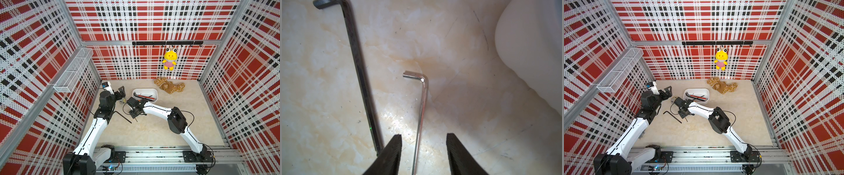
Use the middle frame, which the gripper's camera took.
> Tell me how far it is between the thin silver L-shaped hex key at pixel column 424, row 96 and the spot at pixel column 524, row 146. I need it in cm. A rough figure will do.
13 centimeters
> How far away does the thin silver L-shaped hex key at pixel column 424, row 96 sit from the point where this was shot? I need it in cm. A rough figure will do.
13 centimeters
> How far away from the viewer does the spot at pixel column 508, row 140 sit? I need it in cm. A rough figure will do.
12 centimeters
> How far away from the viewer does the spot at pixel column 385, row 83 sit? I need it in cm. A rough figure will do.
13 centimeters
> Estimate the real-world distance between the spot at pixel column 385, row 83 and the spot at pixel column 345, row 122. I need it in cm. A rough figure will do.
8 centimeters
